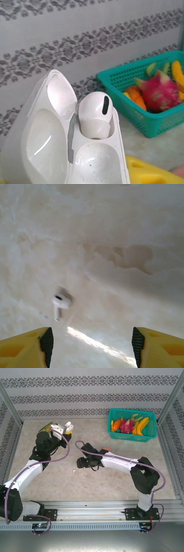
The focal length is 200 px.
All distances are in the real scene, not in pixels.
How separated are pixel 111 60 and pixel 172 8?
0.311 metres

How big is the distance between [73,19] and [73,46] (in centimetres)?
6.8

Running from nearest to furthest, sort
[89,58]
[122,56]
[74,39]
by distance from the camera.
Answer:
[74,39]
[89,58]
[122,56]

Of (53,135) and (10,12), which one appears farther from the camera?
(10,12)

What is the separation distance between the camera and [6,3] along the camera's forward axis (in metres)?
0.390

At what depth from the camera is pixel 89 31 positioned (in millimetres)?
530

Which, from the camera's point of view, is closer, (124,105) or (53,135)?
(53,135)

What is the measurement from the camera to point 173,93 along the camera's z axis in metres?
0.515

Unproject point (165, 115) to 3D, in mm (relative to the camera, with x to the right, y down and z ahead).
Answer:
(156, 50, 415)

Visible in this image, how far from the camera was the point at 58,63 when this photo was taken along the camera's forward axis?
1.679 ft

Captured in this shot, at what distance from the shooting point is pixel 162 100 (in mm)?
520

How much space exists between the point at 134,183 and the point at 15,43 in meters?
0.432

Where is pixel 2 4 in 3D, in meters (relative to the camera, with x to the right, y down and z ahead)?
(-0.176, -0.173, 0.387)

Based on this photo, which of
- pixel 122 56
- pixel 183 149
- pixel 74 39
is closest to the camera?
pixel 183 149

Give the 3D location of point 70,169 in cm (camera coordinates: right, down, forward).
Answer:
(-0.7, 2.5, 6.2)

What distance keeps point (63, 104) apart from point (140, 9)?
0.608m

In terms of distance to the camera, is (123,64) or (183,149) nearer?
(183,149)

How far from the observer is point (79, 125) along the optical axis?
0.265 ft

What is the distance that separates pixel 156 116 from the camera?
41.3cm

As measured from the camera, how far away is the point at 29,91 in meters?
0.490

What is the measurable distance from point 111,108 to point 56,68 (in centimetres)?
44.5

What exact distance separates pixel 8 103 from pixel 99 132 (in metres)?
0.443

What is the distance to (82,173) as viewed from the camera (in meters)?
0.063
